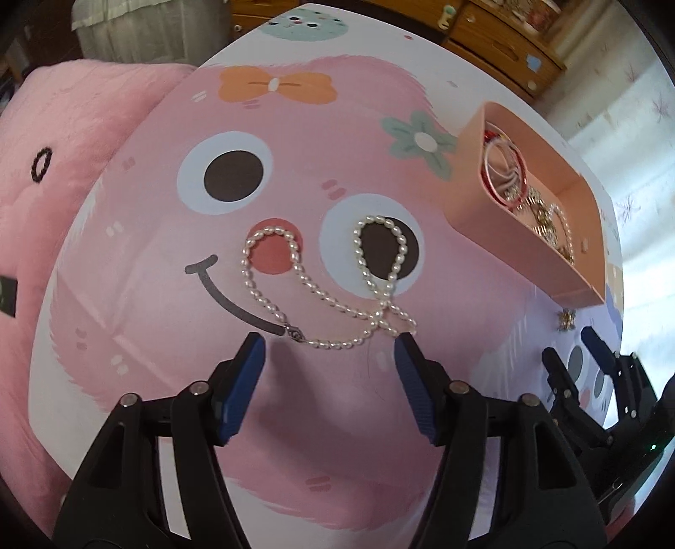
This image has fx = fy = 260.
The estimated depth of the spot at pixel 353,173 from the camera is 0.17 meters.
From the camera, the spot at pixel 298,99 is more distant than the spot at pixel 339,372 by 0.04 meters.
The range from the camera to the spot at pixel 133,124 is 0.31 meters.
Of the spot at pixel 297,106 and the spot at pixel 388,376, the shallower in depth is the spot at pixel 388,376.
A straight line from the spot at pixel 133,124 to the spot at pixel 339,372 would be 0.50 meters long.
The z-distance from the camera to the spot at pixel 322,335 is 0.14 meters.
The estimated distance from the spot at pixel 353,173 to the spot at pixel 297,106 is 0.08 meters.
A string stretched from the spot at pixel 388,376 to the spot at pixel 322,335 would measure 0.05 meters.
